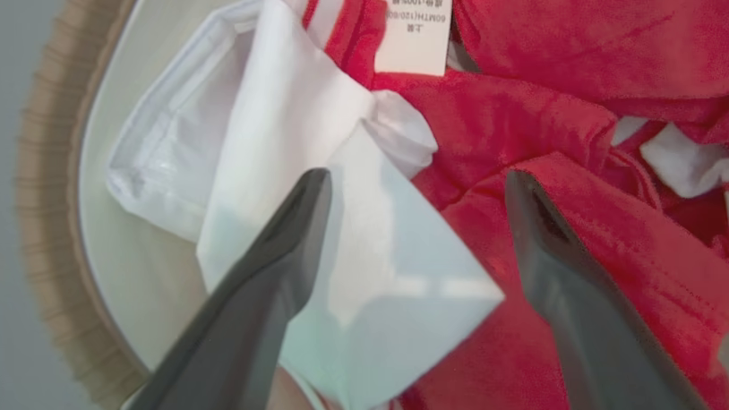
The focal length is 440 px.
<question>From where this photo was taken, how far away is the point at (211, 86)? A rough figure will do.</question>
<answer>0.14 metres</answer>
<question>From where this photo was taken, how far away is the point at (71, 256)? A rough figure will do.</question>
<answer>0.13 metres</answer>
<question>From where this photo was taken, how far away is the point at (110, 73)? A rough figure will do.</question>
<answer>0.13 metres</answer>
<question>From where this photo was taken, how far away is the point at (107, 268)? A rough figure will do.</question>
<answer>0.13 metres</answer>
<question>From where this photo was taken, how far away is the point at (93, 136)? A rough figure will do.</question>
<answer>0.14 metres</answer>
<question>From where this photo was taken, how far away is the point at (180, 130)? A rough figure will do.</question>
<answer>0.14 metres</answer>
